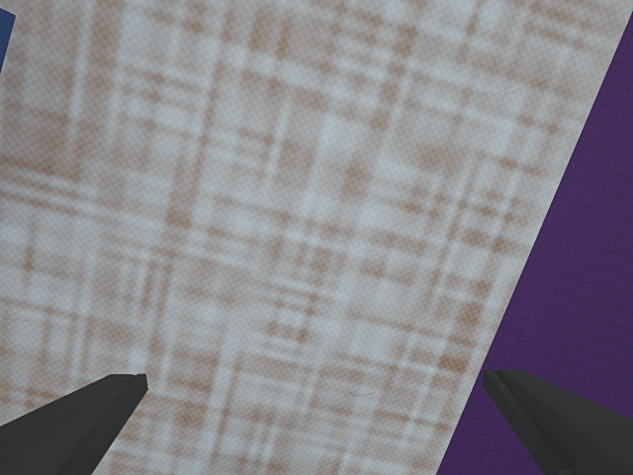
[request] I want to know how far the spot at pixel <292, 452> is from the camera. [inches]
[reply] Maybe 5.6 in.
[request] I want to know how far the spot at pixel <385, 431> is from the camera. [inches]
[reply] Maybe 5.6 in.
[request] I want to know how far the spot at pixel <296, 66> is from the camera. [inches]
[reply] Maybe 4.4 in.
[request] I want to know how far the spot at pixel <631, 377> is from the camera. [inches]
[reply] Maybe 39.7 in.
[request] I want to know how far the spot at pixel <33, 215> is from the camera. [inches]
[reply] Maybe 4.7 in.
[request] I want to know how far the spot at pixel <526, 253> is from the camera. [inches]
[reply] Maybe 5.0 in.
